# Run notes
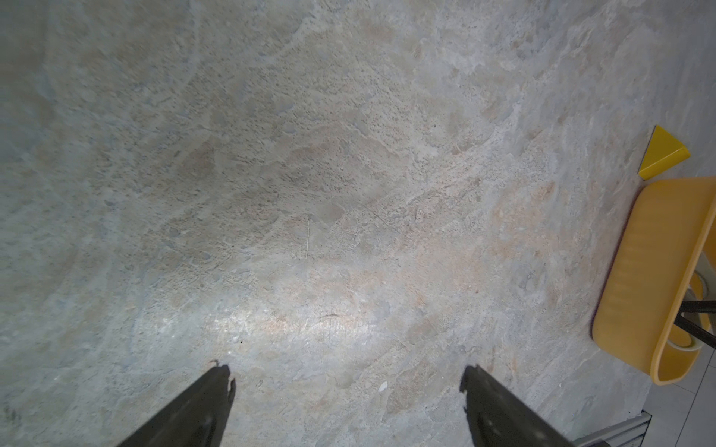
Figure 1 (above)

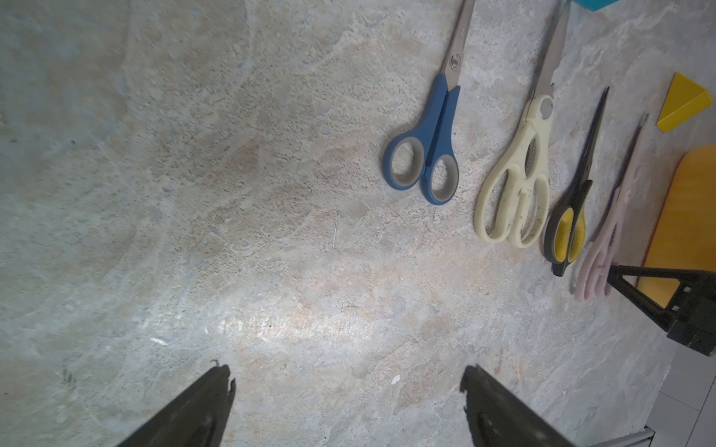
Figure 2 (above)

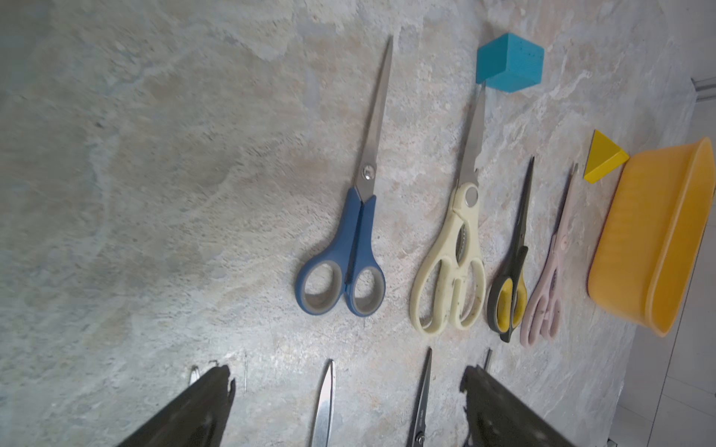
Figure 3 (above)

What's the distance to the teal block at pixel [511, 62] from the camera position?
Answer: 184mm
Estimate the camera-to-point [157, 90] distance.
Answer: 112mm
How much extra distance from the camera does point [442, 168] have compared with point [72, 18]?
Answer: 103mm
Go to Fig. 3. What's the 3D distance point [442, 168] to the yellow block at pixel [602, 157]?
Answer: 257mm
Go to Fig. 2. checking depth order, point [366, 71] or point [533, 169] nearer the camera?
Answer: point [366, 71]
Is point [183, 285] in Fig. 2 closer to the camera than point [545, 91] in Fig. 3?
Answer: yes
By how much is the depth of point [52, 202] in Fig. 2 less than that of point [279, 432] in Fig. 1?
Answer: 61mm
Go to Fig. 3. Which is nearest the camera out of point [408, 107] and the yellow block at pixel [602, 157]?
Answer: point [408, 107]
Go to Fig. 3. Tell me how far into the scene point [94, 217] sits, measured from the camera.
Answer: 108mm
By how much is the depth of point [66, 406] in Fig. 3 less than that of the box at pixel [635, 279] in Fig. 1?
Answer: 196mm
